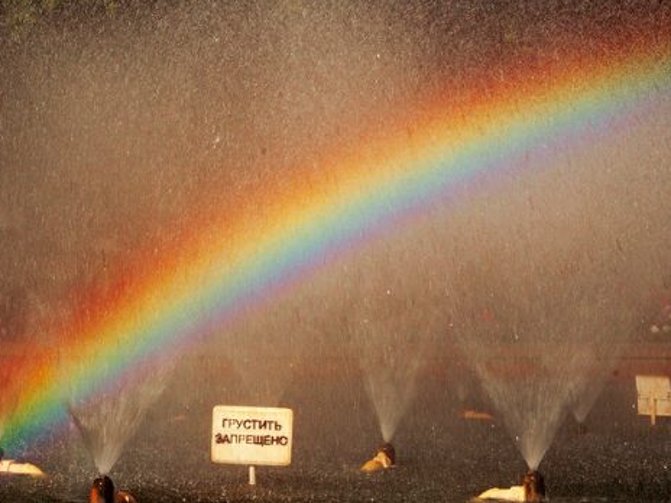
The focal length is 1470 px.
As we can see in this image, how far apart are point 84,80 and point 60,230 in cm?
372

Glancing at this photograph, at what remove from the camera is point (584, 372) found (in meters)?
23.6

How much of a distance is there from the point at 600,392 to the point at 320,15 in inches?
307

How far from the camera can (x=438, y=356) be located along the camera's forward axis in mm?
28887

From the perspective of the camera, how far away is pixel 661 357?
28.9 meters

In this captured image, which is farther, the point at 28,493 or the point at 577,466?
the point at 577,466

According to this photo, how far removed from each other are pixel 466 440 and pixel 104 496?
6.56 meters

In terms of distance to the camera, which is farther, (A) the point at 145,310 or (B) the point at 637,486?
(A) the point at 145,310

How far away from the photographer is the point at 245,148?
2821 centimetres

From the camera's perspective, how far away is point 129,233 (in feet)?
89.7

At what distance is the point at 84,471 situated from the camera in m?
13.3

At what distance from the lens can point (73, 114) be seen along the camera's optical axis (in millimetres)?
26160

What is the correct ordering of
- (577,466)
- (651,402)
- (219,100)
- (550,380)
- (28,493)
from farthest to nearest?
(219,100), (550,380), (651,402), (577,466), (28,493)

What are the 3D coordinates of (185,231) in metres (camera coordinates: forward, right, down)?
(27.94, -2.86, -0.37)

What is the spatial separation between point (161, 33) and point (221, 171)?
13.1ft

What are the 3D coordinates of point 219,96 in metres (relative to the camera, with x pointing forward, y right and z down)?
(26.96, -2.14, -2.87)

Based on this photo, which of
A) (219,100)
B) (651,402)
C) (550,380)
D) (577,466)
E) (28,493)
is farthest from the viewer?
(219,100)

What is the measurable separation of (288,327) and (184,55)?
7547 mm

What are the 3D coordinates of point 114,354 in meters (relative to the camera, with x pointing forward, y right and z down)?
(21.39, -3.24, 1.52)

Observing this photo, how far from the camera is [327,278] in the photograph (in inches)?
1229

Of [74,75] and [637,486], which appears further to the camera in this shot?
[74,75]

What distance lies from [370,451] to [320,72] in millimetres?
12918

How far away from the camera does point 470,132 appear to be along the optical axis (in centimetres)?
2730
